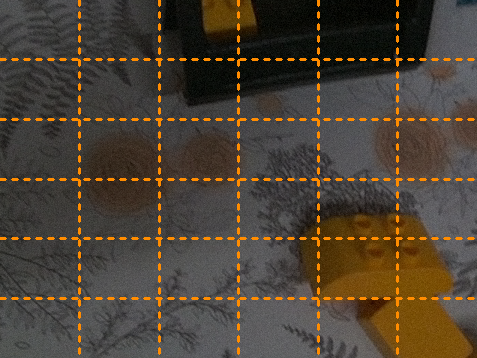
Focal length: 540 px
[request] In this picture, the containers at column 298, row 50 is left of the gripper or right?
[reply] Measured against the claw, the containers at column 298, row 50 lies right.
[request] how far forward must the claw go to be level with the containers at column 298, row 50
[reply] In the pointing direction, the distance still to close between the jaws and the containers at column 298, row 50 is 0.165 metres.
